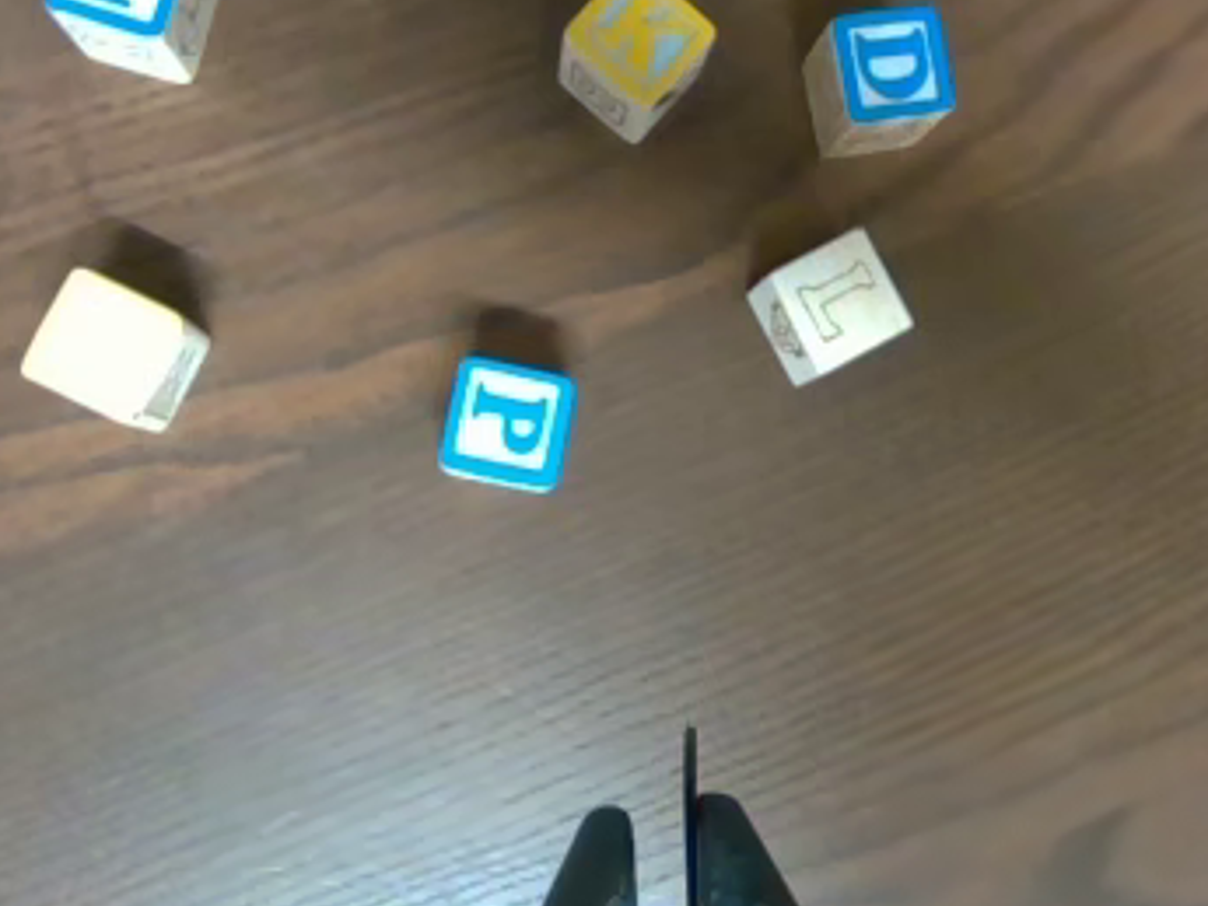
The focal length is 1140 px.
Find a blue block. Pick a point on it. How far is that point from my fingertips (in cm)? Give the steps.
Where the fingertips would meet: pixel (635, 901), depth ≈ 9.5 cm
Blue block: pixel (512, 414), depth ≈ 29.3 cm
Forward = object depth − fingertip depth = 29.3 − 9.5 = 19.8 cm
Right of the fingertips ≈ -3.2 cm
Down from the fingertips ≈ -5.3 cm
Distance = √(forward² + right² + down²) = √(19.8² + (-3.2)² + (-5.3)²) = 20.7 cm
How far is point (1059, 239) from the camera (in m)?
0.350
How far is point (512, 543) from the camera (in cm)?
32.3
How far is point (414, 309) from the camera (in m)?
0.323
